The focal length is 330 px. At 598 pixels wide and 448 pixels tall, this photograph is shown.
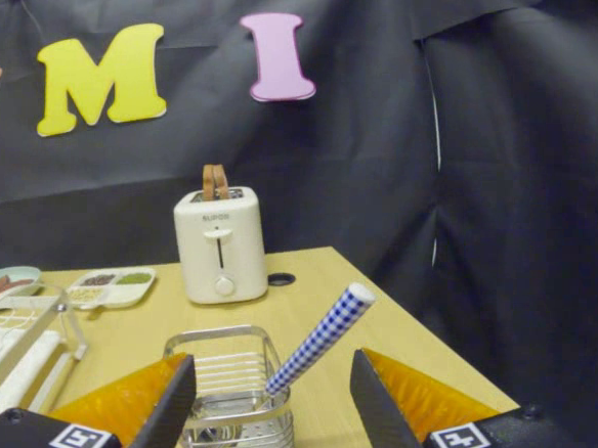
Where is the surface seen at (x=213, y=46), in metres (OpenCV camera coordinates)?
(-0.205, -0.513, 0.693)

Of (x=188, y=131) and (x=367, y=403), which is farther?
(x=188, y=131)

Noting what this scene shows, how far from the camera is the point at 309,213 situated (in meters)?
0.818

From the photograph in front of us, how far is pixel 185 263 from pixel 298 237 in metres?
0.420

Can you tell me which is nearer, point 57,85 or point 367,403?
point 367,403

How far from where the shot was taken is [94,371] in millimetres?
270

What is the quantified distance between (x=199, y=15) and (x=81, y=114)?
0.421m

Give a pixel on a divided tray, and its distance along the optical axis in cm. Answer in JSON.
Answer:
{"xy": [112, 286], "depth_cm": 49.7}

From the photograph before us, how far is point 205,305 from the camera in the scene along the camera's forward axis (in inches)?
17.37

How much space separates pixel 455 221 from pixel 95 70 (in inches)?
39.83

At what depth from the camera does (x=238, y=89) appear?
72.4 centimetres

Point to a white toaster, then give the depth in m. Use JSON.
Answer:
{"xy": [220, 248], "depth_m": 0.427}

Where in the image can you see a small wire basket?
[238, 410]

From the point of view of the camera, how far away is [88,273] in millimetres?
567

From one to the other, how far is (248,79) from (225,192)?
41.8 centimetres

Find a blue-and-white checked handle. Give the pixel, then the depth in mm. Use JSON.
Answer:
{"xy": [325, 339], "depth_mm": 136}

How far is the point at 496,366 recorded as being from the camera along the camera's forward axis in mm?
623

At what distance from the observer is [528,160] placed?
1.764 ft

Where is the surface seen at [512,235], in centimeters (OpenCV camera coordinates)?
(46.3, 2.7, 60.4)

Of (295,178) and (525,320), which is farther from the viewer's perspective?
(295,178)

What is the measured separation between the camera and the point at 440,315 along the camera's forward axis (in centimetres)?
84.9
